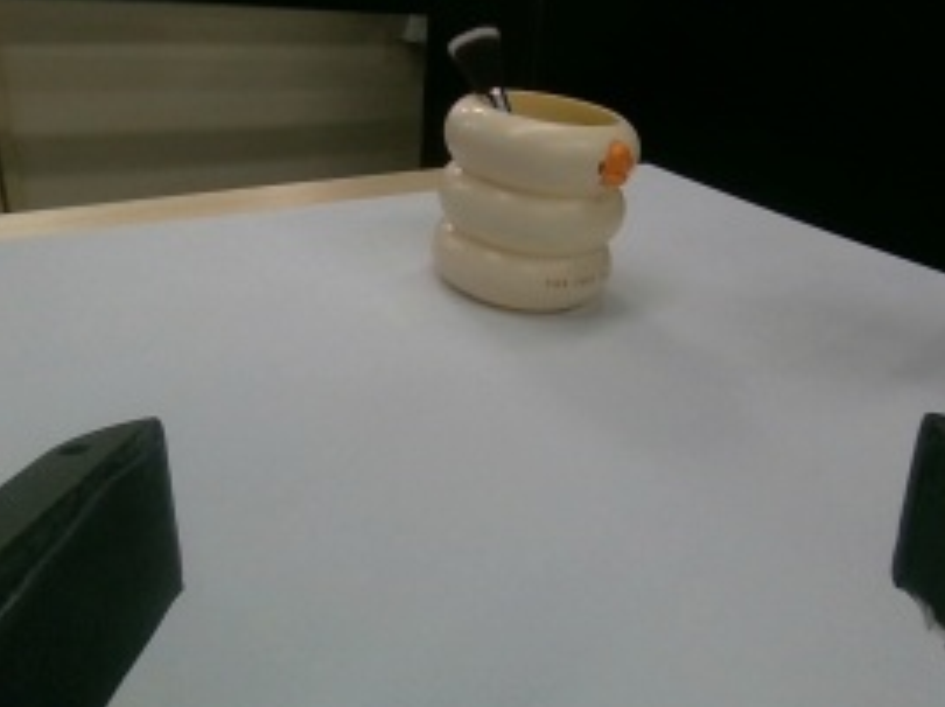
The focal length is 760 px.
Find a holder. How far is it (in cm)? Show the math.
Location: (530, 204)
Opposite edges: (438, 191), (623, 211)
Span in the image = √((623 - 438)² + (211 - 191)²) = 186 px
Real span ≈ 9.5 cm
Distance = focal length × real span / span in the image = 760 × 9.5 / 186 = 38.8 cm
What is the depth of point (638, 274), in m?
0.479
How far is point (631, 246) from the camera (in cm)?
52.5
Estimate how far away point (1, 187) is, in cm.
139.6
